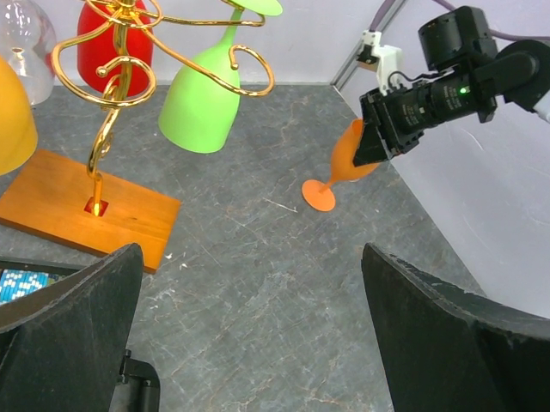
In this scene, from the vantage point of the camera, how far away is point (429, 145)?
874 millimetres

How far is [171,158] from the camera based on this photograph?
62.2cm

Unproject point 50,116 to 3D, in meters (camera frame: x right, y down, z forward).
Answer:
(-0.352, -0.141, 0.563)

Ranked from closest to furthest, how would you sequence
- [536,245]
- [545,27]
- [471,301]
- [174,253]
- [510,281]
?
[471,301]
[174,253]
[545,27]
[536,245]
[510,281]

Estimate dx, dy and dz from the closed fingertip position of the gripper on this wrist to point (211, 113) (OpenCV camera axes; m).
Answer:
(-0.059, -0.118, 0.245)

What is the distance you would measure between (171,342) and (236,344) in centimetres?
8.8

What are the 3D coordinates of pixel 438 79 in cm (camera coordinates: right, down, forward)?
(20.0, -15.6, 46.2)

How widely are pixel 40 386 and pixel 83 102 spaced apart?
0.634 meters

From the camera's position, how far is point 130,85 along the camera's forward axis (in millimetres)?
403

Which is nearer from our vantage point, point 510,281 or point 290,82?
point 510,281

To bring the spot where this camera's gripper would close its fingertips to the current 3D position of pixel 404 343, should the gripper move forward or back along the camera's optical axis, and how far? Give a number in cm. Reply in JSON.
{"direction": "back", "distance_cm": 4.0}

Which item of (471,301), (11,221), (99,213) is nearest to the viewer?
(471,301)

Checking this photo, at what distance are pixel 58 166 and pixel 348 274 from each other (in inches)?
19.13

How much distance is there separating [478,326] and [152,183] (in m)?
0.559

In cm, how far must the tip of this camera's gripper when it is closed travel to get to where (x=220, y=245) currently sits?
43.1

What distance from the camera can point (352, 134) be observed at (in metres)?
0.597

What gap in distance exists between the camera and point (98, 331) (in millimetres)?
103

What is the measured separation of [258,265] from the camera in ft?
1.908

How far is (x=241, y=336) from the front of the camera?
1.657 feet

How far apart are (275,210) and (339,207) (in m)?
0.147

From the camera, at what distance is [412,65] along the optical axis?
0.872 metres

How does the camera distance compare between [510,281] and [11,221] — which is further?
[510,281]

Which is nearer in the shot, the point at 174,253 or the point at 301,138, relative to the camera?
the point at 174,253

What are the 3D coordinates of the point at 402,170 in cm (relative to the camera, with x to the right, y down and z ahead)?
(31.9, -8.9, 94.5)

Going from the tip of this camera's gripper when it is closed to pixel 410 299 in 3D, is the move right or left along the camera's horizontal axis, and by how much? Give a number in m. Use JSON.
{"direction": "right", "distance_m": 0.046}

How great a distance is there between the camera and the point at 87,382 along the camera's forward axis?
96mm

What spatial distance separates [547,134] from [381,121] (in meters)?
0.391
